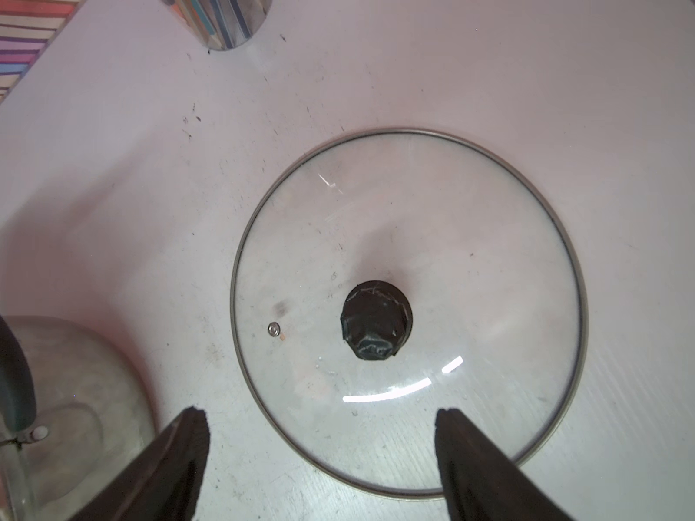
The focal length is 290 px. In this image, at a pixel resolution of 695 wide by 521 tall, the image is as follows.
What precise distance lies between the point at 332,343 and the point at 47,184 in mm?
361

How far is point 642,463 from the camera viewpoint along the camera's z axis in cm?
18.5

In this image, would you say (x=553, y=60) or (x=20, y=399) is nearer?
(x=20, y=399)

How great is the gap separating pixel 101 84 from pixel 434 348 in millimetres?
400

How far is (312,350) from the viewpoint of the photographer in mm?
228

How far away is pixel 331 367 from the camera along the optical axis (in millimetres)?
225

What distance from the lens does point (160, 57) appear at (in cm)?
27.3

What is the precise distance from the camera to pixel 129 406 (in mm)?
231

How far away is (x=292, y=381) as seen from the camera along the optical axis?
0.761 feet

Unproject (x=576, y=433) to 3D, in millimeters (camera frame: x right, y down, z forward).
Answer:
(142, 101, 192)

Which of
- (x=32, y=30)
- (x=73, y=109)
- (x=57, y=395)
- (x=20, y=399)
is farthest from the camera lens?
(x=32, y=30)

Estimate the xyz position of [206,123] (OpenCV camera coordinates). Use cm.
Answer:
(-13.0, -11.7, 25.9)

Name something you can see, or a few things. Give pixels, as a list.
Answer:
- glass lid (466, 271)

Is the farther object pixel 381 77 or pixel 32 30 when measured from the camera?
pixel 32 30

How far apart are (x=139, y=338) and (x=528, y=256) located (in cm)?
33.5

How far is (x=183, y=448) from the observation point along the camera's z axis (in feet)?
0.255

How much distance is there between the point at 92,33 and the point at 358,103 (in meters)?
0.308

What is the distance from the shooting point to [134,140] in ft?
0.913
